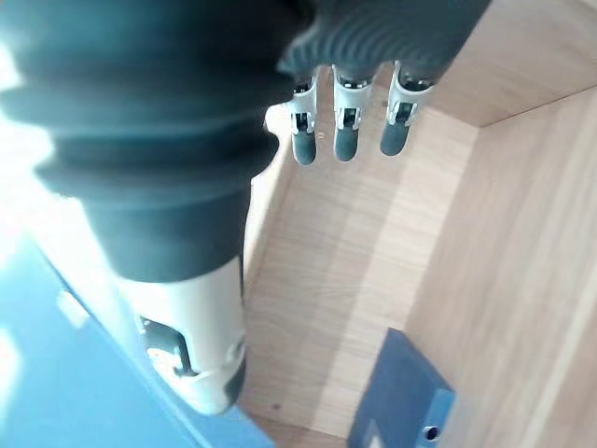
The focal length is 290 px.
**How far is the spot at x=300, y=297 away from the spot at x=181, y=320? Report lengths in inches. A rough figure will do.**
19 inches

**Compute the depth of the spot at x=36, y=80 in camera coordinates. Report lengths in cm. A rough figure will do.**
4 centimeters

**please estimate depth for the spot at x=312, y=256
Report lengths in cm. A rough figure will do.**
55 centimeters

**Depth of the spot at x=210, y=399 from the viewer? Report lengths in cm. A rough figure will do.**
9 centimeters

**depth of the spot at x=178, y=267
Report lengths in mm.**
68 millimeters

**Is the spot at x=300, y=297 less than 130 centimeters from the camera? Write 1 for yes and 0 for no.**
1

